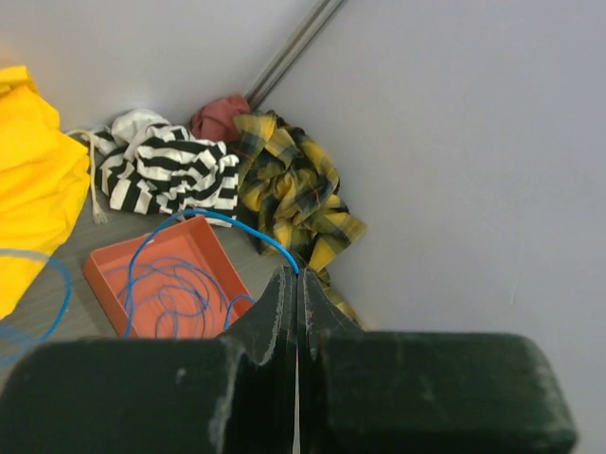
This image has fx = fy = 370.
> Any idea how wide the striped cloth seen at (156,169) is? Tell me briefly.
My estimate is 20.8 cm.
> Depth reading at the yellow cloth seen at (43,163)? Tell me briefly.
45.6 cm.
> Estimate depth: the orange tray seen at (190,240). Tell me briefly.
63.5 cm from the camera.
